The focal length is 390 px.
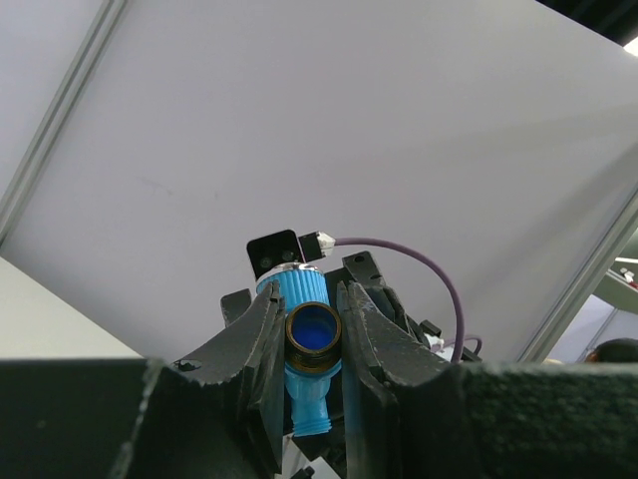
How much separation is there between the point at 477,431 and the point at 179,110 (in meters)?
0.765

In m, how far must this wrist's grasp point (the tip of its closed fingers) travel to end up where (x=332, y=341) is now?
0.023

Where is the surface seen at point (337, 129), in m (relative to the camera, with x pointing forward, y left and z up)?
(0.687, -0.029, 0.204)

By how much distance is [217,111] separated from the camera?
69.7 cm

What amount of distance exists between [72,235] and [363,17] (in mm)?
663

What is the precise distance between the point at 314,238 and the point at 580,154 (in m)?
0.589

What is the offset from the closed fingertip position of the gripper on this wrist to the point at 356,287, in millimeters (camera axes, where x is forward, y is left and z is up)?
(-15, -14, 3)

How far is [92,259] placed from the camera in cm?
73.6

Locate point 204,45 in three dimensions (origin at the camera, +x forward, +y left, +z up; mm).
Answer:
(689, 206, 355)

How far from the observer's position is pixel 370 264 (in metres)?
0.268

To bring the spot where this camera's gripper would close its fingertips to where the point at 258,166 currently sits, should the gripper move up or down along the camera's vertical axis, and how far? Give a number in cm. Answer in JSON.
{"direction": "up", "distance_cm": 15.9}

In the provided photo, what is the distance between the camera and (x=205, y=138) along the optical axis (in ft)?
2.305

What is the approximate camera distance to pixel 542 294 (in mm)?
687

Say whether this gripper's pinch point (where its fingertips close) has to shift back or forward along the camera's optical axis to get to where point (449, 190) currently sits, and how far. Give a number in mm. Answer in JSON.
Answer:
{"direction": "forward", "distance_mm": 533}

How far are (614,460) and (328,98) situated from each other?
0.709 metres

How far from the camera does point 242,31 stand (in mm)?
683

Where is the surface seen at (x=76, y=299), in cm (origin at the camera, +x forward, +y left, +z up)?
(74.5, 47.1, -10.4)

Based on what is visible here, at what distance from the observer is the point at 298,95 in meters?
0.686

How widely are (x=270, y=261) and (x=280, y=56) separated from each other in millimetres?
515

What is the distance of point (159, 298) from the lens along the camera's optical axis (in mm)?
733

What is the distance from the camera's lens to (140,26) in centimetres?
69.2

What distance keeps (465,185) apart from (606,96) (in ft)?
0.901
